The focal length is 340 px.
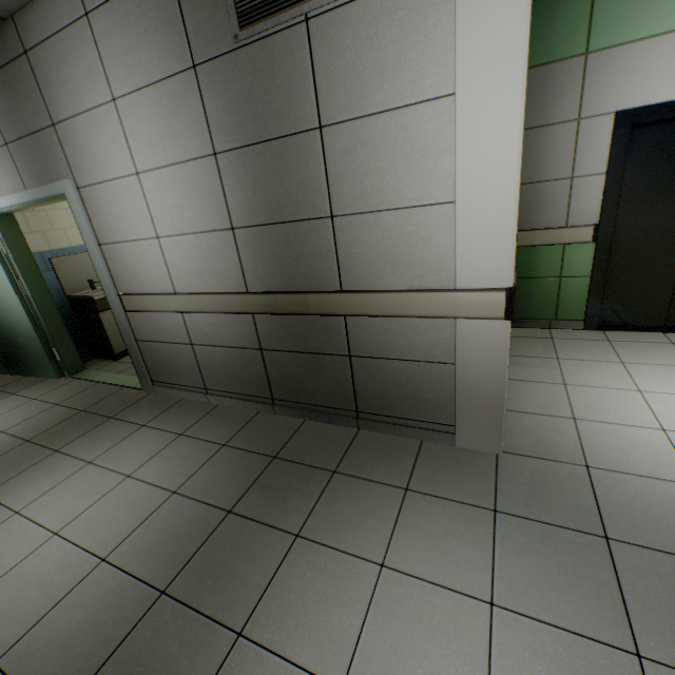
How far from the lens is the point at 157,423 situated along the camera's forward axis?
125 inches

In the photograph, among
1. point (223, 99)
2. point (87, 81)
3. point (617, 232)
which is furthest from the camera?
point (617, 232)

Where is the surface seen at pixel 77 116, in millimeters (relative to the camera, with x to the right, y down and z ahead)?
(-2055, -1747, 2668)

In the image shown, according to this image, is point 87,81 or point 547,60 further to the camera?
point 547,60

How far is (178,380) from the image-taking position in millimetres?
3512

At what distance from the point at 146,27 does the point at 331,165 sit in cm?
152

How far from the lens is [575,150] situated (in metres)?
3.26

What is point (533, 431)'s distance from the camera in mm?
2424

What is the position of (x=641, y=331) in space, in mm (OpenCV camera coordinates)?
(3231, -62, 3584)

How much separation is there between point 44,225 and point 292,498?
495 cm

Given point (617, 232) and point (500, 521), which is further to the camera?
point (617, 232)

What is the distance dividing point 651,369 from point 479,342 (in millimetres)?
2103

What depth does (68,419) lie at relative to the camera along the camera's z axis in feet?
11.4

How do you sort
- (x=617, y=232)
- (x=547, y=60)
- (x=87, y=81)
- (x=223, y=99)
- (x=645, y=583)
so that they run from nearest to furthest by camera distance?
(x=645, y=583), (x=223, y=99), (x=87, y=81), (x=547, y=60), (x=617, y=232)

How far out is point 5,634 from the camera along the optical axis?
1627 millimetres

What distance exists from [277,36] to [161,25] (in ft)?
2.79

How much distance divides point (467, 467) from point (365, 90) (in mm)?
2301

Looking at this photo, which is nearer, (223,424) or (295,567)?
(295,567)

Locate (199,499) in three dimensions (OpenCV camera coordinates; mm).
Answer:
(-918, 1079, 2250)

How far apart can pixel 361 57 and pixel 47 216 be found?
15.9 ft

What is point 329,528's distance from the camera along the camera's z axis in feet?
6.30

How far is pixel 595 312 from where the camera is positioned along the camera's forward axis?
369 cm

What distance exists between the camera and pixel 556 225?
3555 mm
